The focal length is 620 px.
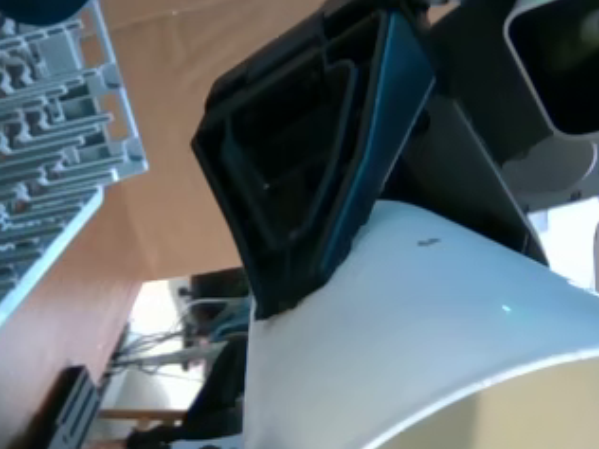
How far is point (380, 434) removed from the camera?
0.071 m

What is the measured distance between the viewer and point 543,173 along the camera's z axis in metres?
0.252

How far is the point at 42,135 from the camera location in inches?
24.98

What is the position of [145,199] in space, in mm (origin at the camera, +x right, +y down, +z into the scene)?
(-248, -39, 974)

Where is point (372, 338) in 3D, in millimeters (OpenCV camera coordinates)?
(10, 16, 88)

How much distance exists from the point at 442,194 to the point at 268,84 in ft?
0.197

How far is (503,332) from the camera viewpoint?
79 millimetres

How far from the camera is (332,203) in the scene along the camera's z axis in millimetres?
128

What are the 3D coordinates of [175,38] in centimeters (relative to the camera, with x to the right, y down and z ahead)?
(-17.8, -26.3, 87.9)

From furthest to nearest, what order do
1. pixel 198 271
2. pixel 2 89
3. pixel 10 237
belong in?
pixel 198 271
pixel 2 89
pixel 10 237

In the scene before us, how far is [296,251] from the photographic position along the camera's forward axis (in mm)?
122

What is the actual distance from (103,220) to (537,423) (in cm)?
82.1

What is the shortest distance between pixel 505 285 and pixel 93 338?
755 millimetres

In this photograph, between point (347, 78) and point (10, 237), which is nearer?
point (347, 78)

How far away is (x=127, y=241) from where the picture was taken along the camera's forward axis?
966mm

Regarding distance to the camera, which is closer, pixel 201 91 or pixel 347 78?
pixel 347 78

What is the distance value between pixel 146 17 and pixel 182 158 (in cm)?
20.7

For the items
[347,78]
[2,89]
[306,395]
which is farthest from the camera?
[2,89]

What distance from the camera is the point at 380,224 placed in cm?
14.0

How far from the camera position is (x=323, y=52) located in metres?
0.153

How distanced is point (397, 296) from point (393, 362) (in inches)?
0.75

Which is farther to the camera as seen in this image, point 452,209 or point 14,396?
point 14,396

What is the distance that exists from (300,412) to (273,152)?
0.275ft
